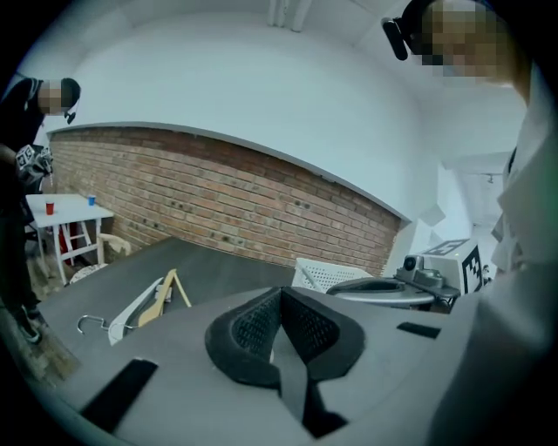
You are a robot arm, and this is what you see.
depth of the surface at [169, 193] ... 692 mm
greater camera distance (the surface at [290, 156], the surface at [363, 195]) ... the surface at [363, 195]
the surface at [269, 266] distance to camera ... 809 mm
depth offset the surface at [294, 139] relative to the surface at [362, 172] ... -107 mm
